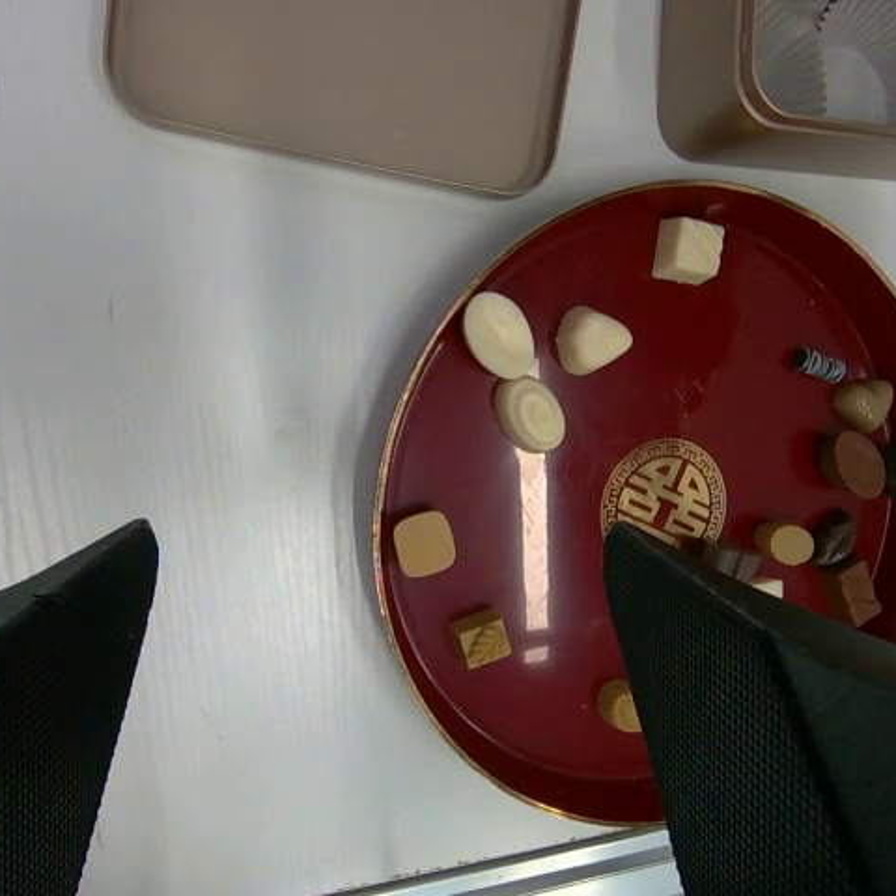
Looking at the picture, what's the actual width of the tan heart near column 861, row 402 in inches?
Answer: 1.1 in
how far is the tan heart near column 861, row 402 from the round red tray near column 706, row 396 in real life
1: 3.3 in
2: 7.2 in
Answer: 1
